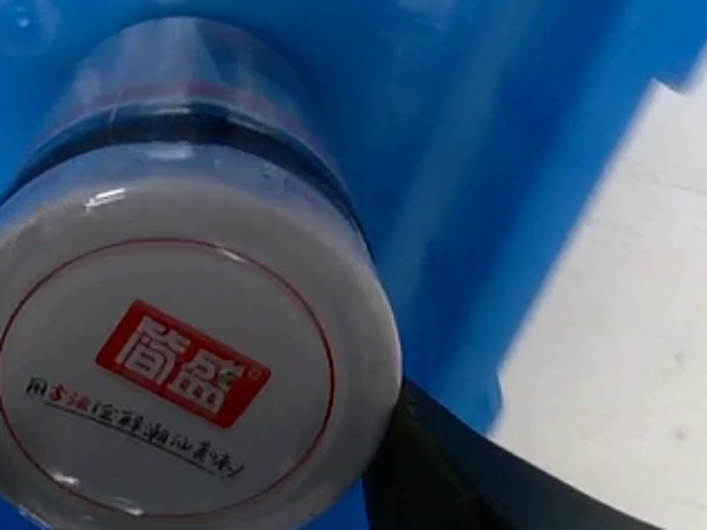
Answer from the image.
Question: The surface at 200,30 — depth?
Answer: 16.8 centimetres.

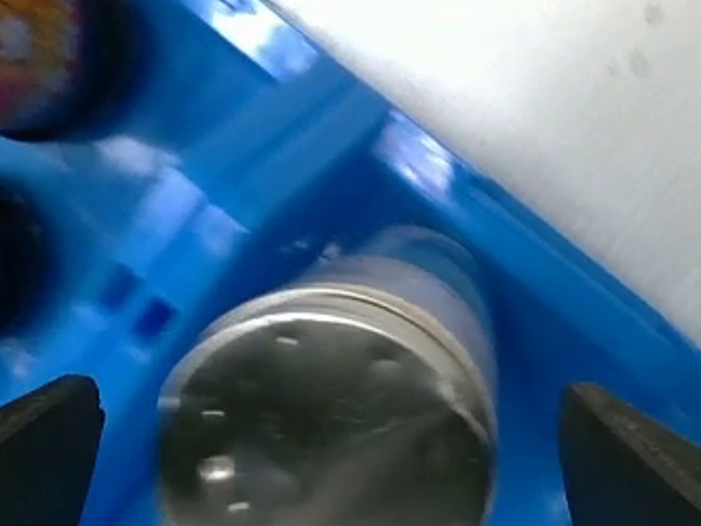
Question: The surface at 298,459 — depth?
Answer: 13.4 centimetres.

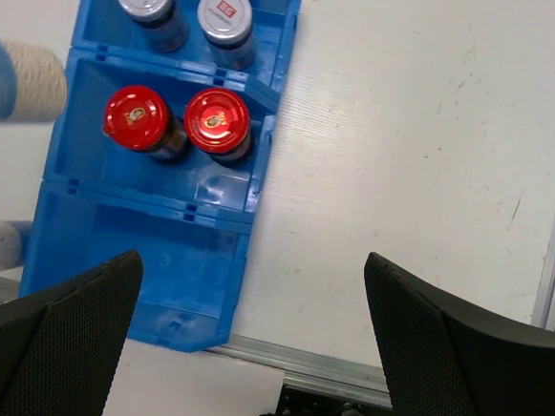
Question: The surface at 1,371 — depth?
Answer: 7.1 centimetres.

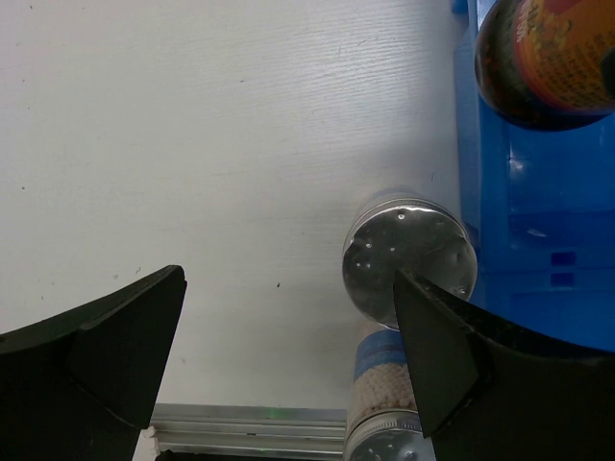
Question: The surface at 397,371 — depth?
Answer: 22.5 centimetres.

